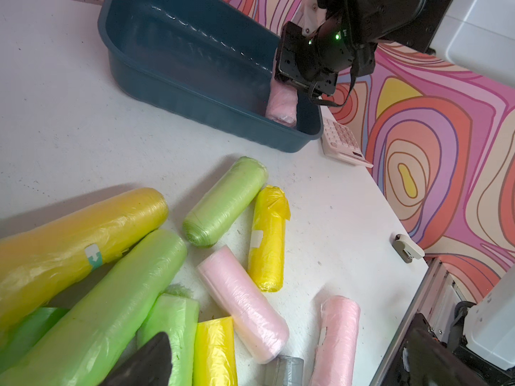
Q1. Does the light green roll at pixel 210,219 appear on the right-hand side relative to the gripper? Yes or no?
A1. No.

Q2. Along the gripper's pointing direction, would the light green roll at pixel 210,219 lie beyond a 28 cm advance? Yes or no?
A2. No.

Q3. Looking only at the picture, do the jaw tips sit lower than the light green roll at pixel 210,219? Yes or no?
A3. Yes.

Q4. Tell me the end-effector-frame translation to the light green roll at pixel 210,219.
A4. 9.2 cm to the left; 5.1 cm down; 19.1 cm forward.

